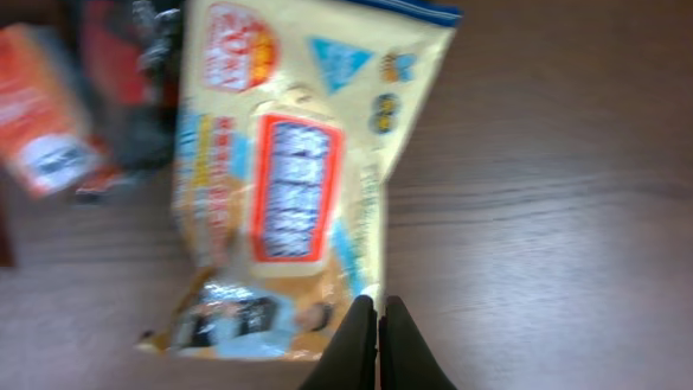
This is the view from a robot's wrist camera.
[request] Is the fingertip distance to the packet at pixel x=314, y=48 shorter than 8 inches?
[A] Yes
[B] No
[reply] A
